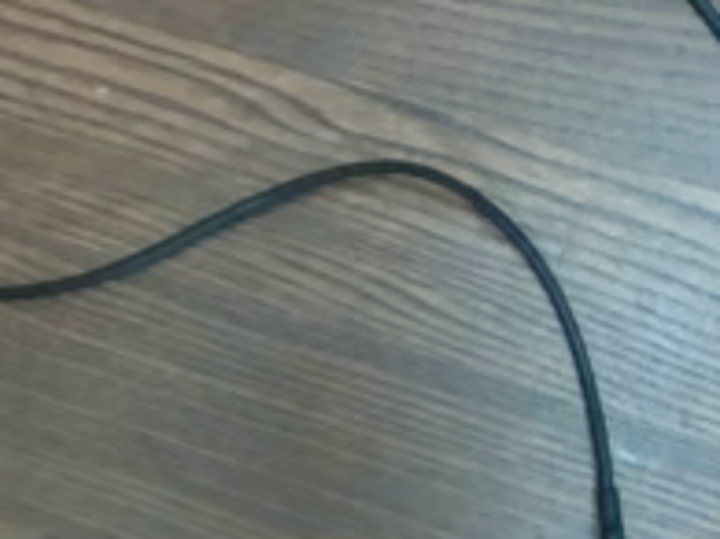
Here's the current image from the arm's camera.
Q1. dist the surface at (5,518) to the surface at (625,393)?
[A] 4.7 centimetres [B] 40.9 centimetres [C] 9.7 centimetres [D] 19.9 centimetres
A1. D

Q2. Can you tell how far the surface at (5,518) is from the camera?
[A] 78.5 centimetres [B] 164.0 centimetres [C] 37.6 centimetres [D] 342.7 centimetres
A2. C

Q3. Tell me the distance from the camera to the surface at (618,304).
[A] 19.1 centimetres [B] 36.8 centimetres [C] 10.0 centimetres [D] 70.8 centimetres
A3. B

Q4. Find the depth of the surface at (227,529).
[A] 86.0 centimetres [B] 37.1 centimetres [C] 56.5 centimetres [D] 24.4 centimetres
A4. B

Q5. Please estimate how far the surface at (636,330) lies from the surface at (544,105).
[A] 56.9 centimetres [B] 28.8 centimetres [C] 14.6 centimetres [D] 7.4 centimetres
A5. D

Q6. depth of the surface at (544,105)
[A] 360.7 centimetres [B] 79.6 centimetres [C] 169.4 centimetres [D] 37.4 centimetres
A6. D

